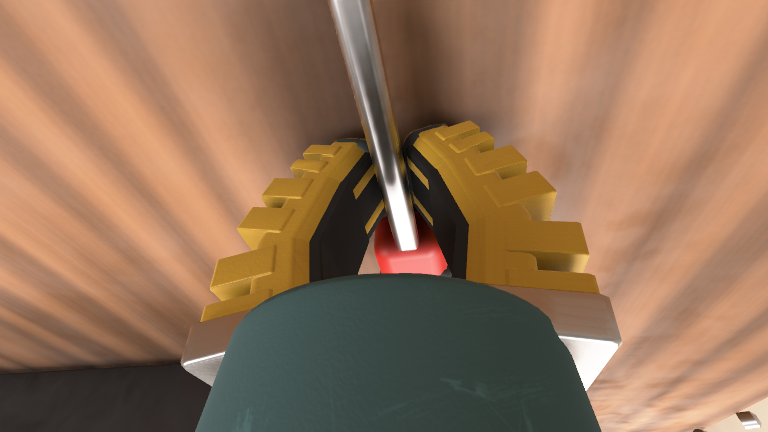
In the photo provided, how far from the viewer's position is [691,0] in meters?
0.09

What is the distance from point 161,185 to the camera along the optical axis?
143 millimetres

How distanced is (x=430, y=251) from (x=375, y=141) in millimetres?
56

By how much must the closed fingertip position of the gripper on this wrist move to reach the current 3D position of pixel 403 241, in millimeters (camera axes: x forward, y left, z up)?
(10, -4, -22)

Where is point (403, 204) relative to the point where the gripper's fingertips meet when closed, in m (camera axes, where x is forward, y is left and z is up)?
(-0.003, -0.003, -0.008)

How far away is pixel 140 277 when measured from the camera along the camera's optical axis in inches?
7.64

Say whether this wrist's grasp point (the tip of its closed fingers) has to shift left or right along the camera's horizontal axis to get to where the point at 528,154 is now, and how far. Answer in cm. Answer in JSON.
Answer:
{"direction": "right", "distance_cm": 5.4}

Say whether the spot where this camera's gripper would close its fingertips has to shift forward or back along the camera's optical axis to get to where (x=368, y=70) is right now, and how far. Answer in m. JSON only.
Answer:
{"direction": "back", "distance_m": 0.036}

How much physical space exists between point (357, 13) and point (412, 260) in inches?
3.61

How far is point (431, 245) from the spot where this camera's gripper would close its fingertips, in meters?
0.03

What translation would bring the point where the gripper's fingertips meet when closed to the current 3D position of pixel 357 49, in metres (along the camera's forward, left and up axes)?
(-0.039, 0.011, 0.029)

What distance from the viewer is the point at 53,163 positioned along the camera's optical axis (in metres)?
0.14

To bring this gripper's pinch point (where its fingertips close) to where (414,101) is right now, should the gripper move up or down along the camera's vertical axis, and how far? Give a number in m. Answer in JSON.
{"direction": "up", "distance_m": 0.029}

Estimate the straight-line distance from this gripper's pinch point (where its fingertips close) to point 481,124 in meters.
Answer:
0.04

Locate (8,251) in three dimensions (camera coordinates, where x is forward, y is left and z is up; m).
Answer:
(0.179, 0.210, -0.020)

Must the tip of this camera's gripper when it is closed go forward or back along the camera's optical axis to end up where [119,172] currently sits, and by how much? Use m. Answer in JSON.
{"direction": "forward", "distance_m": 0.021}

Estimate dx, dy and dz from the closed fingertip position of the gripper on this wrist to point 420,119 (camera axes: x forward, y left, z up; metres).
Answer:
(0.000, -0.009, 0.024)

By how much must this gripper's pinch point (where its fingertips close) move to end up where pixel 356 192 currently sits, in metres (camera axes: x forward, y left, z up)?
(-0.013, 0.013, -0.004)

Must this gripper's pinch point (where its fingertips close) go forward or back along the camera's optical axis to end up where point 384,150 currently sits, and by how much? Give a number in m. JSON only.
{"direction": "back", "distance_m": 0.019}
